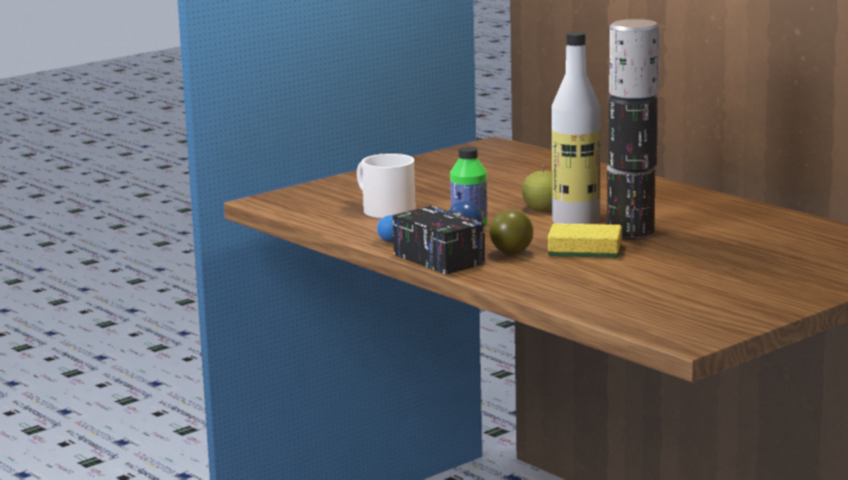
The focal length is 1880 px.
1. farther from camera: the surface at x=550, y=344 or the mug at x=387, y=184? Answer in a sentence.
The surface at x=550, y=344 is more distant.
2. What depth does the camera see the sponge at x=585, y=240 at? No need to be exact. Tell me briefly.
Roughly 2.8 m.
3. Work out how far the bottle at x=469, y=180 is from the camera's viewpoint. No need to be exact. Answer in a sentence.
It's 2.9 m away.
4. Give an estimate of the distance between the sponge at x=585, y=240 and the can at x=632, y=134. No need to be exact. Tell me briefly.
Looks like 0.2 m.
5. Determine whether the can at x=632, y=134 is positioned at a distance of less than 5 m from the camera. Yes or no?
yes
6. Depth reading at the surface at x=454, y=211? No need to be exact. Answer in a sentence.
The camera is 2.9 m from the surface at x=454, y=211.
